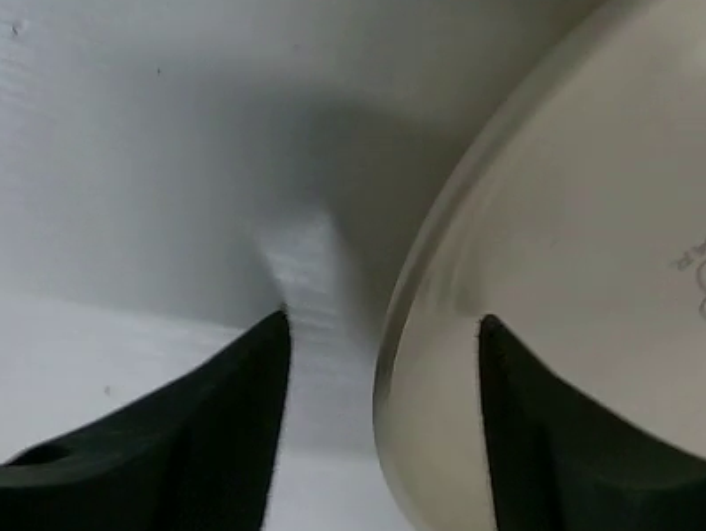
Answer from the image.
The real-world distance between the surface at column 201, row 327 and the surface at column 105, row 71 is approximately 5.6 cm.
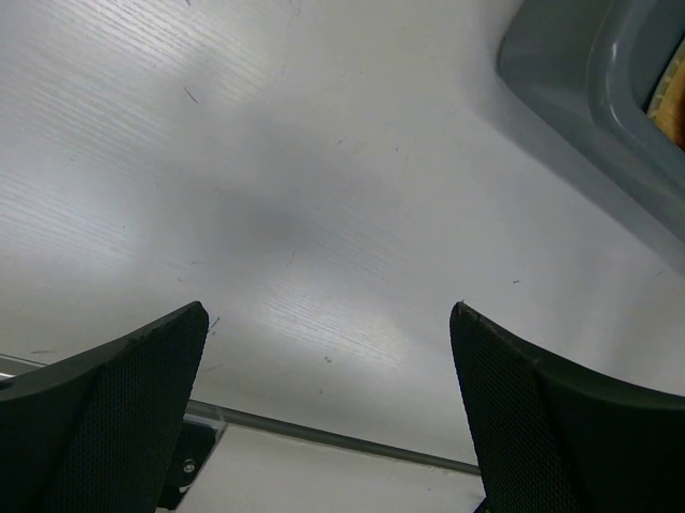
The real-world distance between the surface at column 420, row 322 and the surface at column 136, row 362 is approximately 36.3 cm.
